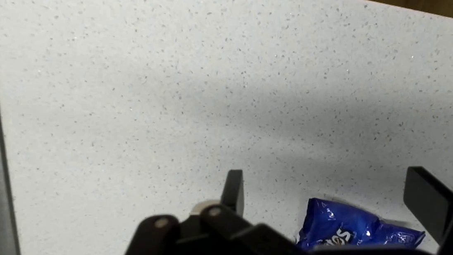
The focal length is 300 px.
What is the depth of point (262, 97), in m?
0.328
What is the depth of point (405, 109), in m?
0.325
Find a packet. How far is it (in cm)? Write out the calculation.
Position in the image: (347, 223)
Endpoints: (303, 222), (421, 242)
Apparent size = sqrt((421 - 303)^2 + (242 - 222)^2) = 120 px
Actual size ≈ 14.0 cm
Distance = focal length * actual size / apparent size = 300 * 14.0 / 120 = 35.0 cm
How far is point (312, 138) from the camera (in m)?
0.342
